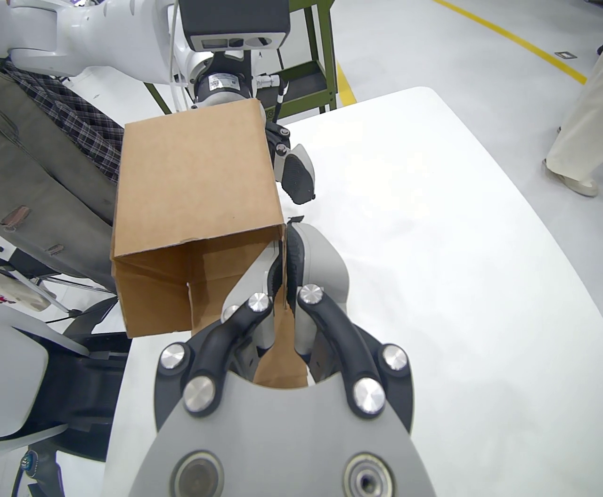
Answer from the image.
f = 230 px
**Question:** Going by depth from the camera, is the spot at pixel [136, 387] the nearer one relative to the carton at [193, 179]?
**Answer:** No.

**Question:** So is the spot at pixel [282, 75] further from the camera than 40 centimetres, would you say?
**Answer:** Yes.

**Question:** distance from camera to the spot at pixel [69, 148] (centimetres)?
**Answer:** 51 centimetres.

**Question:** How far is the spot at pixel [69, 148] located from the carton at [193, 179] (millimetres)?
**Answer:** 661 millimetres.

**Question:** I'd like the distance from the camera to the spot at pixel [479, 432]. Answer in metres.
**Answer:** 0.19 metres.

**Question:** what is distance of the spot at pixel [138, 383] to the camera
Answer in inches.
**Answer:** 12 inches.

